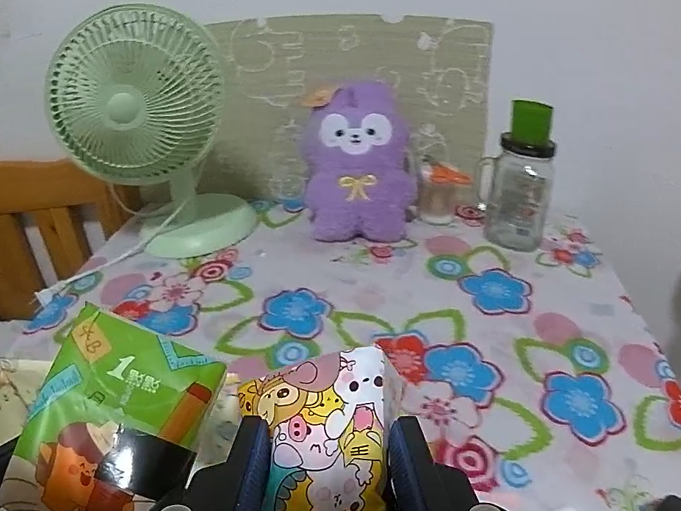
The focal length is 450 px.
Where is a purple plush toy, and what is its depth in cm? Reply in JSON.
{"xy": [362, 188], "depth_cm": 53.6}
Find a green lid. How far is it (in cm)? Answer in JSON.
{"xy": [530, 115], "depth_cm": 45.4}
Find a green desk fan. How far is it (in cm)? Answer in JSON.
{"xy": [134, 81], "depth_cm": 39.1}
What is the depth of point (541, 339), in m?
0.406
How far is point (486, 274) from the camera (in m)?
0.501
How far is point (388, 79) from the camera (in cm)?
57.0
